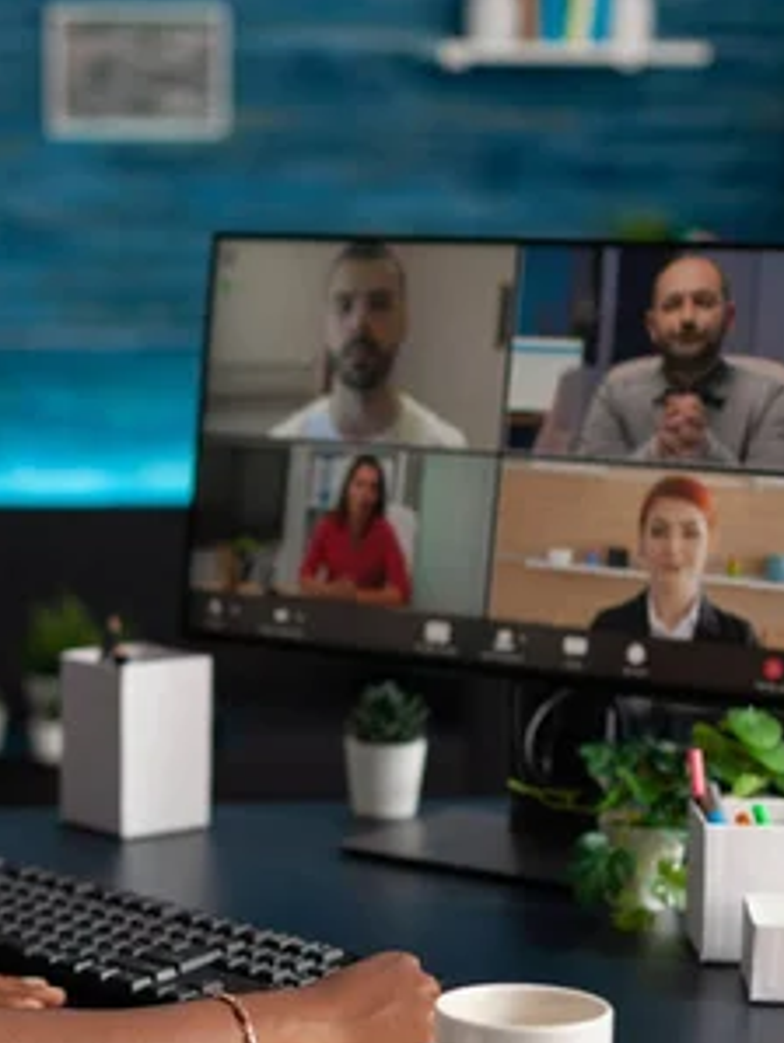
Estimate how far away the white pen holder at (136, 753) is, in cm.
219.7
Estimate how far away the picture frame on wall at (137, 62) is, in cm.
512.5
